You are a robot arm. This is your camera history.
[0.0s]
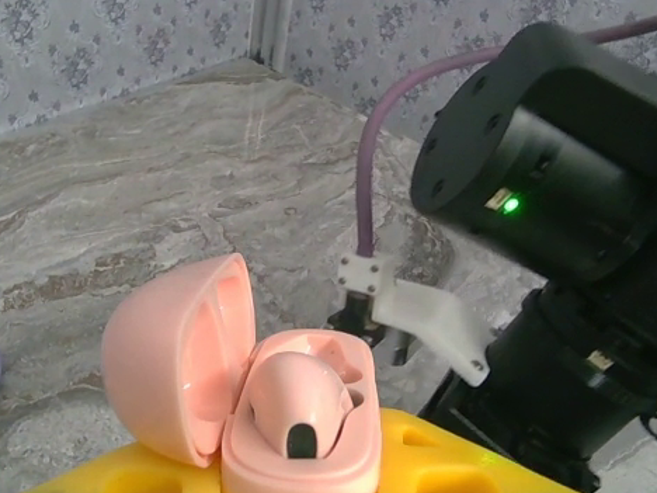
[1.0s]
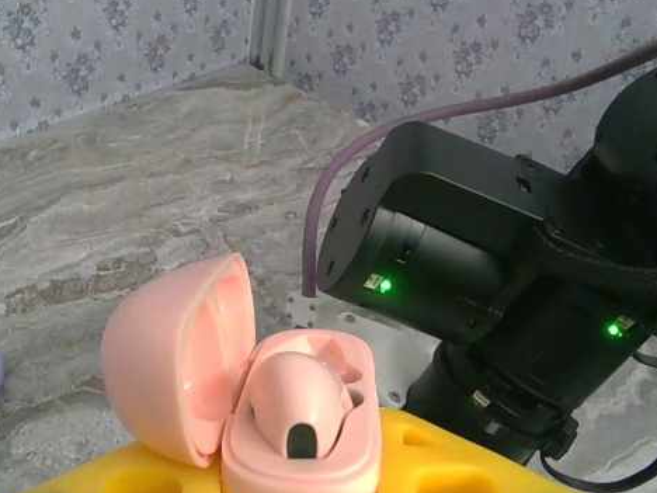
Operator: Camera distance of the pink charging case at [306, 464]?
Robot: ~6.4 centimeters.
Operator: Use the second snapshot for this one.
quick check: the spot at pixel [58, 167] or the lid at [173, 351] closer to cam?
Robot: The lid at [173, 351].
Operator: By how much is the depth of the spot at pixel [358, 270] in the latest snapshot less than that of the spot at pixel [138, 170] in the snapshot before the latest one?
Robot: 34.6 centimeters.
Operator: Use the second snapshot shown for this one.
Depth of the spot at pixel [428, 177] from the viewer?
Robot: ~17.5 centimeters.
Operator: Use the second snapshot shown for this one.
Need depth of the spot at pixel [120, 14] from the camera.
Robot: ~61.7 centimeters.
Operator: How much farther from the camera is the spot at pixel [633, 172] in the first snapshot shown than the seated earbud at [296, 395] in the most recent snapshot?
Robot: 10.1 centimeters.
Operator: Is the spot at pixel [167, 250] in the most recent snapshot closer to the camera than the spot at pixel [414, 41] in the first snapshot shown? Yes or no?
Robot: Yes.
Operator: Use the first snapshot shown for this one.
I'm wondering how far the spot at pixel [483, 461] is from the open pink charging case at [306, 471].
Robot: ~2.4 centimeters.
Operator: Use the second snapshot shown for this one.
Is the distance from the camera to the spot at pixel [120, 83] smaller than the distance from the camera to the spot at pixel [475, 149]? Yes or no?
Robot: No.
